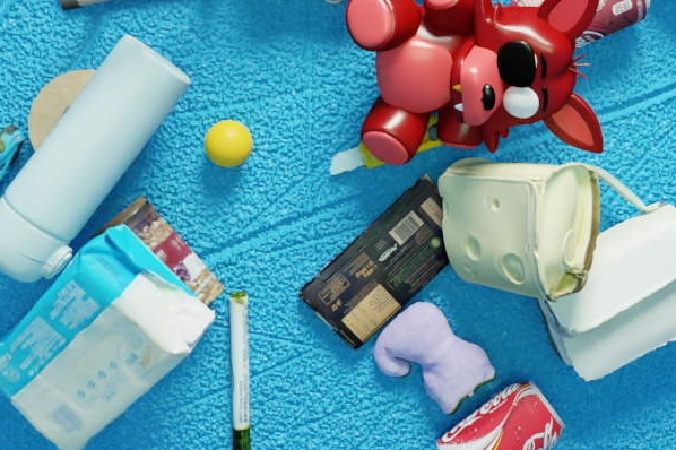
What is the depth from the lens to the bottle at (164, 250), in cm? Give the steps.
Edge pixels: (123, 210), (210, 304)
Real size across the line of sight ≈ 10.7 cm
Size in pixels = √((210 − 123)² + (304 − 210)²) = 128 px
Focal length ≈ 1040 px
Depth = focal length × real size ÷ size in pixels = 1040 × 10.7 ÷ 128 = 86.9 cm
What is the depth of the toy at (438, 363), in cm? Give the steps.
Edge pixels: (390, 321), (471, 396)
Real size across the line of sight ≈ 9.7 cm
Size in pixels = √((471 − 390)² + (396 − 321)²) = 110 px
Depth = focal length × real size ÷ size in pixels = 1040 × 9.7 ÷ 110 = 91.7 cm
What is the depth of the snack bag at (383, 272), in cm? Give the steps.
Edge pixels: (318, 315), (442, 199)
Real size across the line of sight ≈ 14.9 cm
Size in pixels = √((442 − 318)² + (315 − 199)²) = 170 px
Depth = focal length × real size ÷ size in pixels = 1040 × 14.9 ÷ 170 = 91.2 cm
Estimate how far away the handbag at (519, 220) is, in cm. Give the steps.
Edge pixels: (442, 228), (599, 228)
Real size across the line of sight ≈ 13.1 cm
Size in pixels = 599 − 442 = 157 px
Depth = focal length × real size ÷ size in pixels = 1040 × 13.1 ÷ 157 = 86.8 cm
